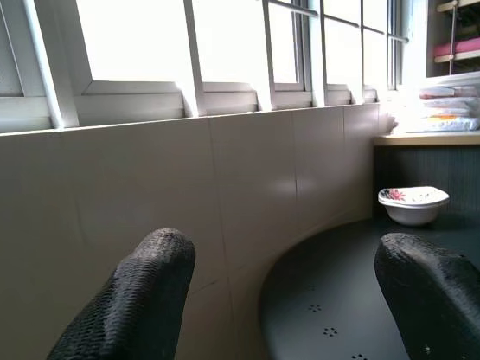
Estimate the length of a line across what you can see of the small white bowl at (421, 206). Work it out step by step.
Physical span ~ 10.5 cm
Edge pixels: (385, 206), (442, 206)
Span in pixels = 442 - 385 = 57 px
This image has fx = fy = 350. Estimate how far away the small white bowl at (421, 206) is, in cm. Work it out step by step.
Distance = focal length * physical span / span in pixels = 350 * 10.5 / 57 = 64.5 cm
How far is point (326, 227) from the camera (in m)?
0.73
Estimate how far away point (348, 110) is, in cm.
75.4
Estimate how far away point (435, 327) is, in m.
0.07
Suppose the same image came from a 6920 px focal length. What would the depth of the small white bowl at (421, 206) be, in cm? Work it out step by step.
Distance = focal length * physical span / span in pixels = 6920 * 10.5 / 57 = 1274.7 cm
